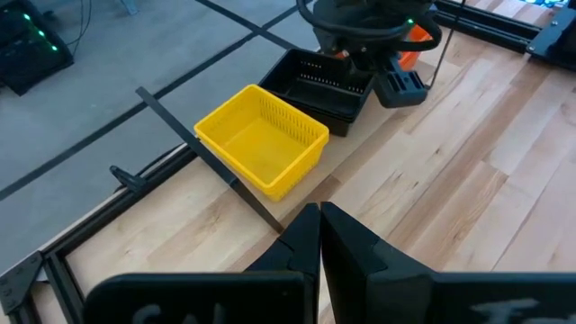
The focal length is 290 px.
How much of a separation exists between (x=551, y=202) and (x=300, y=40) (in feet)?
6.566

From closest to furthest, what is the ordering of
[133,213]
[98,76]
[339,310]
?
[339,310] < [133,213] < [98,76]

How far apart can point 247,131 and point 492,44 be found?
0.559 m

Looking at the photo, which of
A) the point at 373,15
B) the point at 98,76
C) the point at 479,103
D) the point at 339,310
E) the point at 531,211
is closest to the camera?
the point at 339,310

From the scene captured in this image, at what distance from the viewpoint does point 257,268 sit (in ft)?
0.200

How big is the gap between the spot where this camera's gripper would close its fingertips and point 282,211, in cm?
33.5

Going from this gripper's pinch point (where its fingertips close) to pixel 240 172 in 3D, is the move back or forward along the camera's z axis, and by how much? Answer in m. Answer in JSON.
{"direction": "forward", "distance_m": 0.243}

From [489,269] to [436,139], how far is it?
0.214 meters

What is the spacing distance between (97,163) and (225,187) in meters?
1.555

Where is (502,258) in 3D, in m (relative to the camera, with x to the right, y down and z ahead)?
(0.275, 0.122, 0.375)

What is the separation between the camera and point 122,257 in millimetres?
427

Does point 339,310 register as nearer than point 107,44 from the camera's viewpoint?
Yes

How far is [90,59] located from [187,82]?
37.19 inches

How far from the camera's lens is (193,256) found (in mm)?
419

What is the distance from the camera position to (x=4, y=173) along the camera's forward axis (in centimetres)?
169.6

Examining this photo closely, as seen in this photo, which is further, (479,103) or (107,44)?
(107,44)

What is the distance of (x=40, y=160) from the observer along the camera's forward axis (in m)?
1.722

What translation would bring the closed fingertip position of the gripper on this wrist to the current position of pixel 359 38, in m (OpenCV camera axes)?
(0.058, -0.145, 0.178)

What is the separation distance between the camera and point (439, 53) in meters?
0.610

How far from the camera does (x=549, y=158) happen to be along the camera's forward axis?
44.9cm

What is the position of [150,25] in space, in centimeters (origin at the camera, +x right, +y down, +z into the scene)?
(-119.6, -119.1, 246.3)

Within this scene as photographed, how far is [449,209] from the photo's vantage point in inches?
16.51

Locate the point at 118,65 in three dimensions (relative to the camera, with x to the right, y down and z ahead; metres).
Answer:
(-1.305, -0.756, 2.184)

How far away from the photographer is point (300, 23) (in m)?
2.260

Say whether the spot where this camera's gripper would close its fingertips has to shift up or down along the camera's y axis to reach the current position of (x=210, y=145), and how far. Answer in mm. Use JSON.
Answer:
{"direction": "up", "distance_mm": 45}

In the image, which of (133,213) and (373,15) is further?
(133,213)

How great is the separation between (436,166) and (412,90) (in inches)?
8.03
